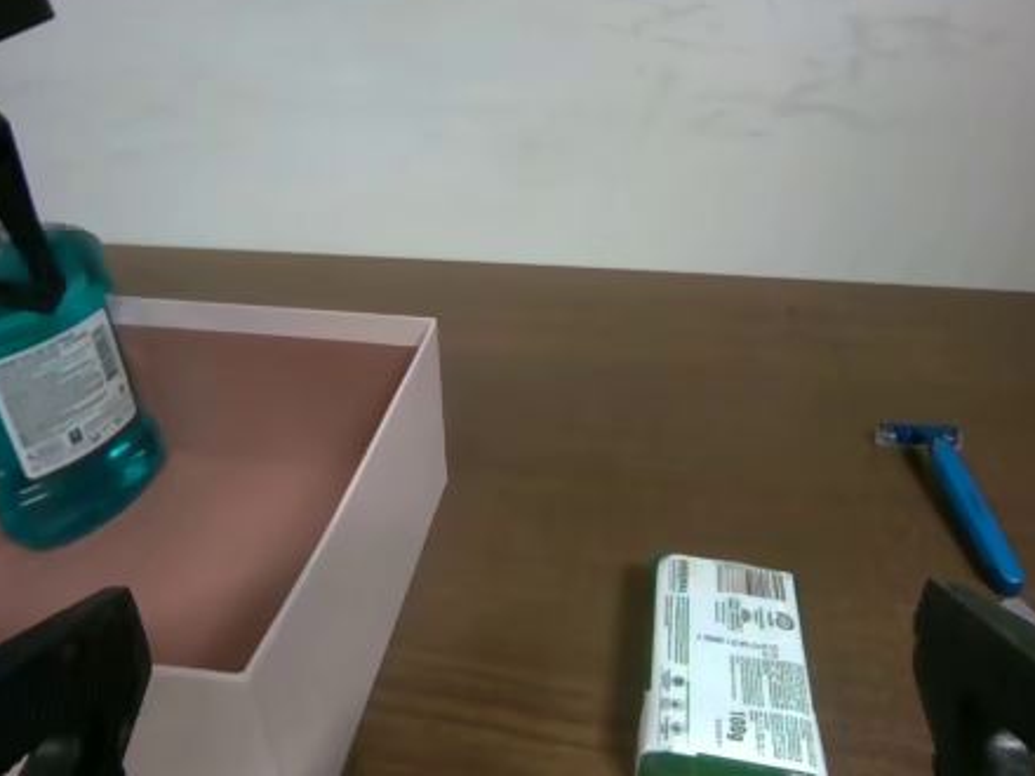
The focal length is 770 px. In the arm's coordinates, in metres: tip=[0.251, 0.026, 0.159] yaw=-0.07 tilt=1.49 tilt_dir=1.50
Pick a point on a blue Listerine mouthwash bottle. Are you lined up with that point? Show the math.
Blue Listerine mouthwash bottle: pixel (43, 412)
Going straight down, the gripper lands: below the picture
Offset right in the picture ≈ -0.193 m
Offset up in the picture ≈ 0.194 m
Picture right, in the arm's axes = (cos(yaw), sin(yaw)) = (cos(-0.07), sin(-0.07)) = (0.998, -0.070)
Picture up, in the arm's axes = (-sin(yaw), cos(yaw)) = (0.070, 0.998)
Move = offset right × picture right + offset up × picture up = -0.193 × (0.998, -0.070) + 0.194 × (0.070, 0.998) = (-0.179, 0.207) m
New position = tip + move = (0.251, 0.026) + (-0.179, 0.207) = (0.072, 0.233) m
Length of the move = √((-0.179)² + 0.207²) = 0.274 m
Lined up (within 0.02 m)? 0.274 ≥ 0.02, so no
